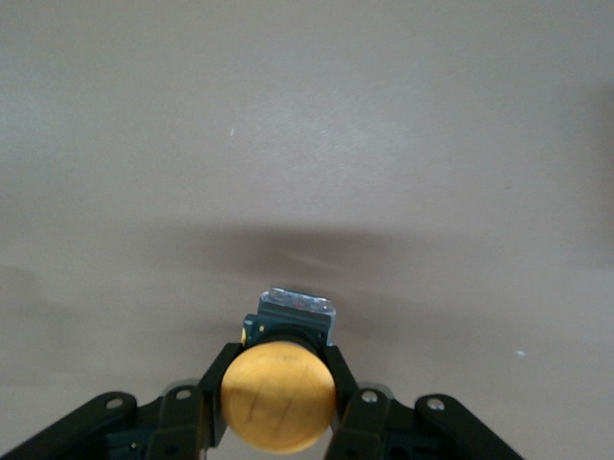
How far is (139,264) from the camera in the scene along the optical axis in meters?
0.233

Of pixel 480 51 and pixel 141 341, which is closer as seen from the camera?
pixel 480 51

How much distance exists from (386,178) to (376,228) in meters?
0.031

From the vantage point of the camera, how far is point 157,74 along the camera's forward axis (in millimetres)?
221

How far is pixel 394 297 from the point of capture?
0.233 m

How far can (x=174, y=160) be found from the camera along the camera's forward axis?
0.742ft

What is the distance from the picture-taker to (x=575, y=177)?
225mm

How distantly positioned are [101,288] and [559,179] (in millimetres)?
294

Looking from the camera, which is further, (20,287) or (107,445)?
(20,287)

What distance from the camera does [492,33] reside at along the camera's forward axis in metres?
0.217

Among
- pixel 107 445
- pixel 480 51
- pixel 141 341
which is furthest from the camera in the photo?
pixel 141 341

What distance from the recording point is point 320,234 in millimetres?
230

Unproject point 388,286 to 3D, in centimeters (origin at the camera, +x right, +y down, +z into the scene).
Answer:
(4.9, 3.4, 23.2)

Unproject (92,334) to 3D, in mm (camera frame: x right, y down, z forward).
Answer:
(-140, 67, 238)

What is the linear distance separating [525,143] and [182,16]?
21.9 centimetres

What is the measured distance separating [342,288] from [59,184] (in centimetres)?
18.7

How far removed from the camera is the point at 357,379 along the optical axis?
0.784 feet
